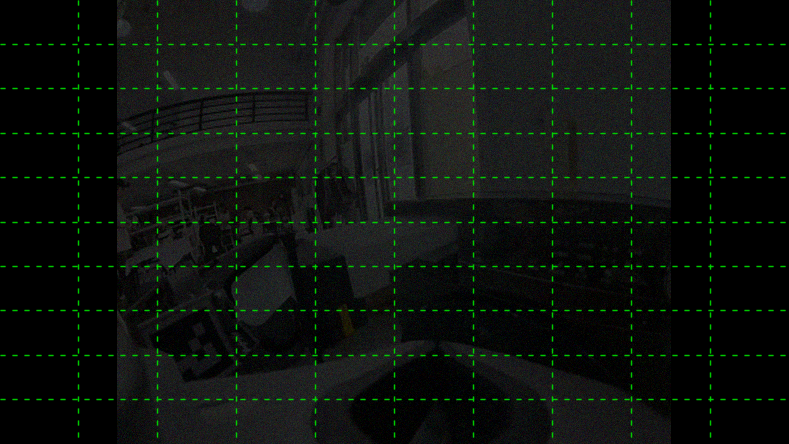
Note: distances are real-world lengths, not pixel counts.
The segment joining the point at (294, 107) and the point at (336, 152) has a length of 193 cm.
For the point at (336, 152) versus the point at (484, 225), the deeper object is the point at (336, 152).
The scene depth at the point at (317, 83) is 395 cm.
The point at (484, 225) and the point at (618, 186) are 82 cm apart.
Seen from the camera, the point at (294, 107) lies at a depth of 444 cm.
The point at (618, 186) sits 48 cm from the camera.
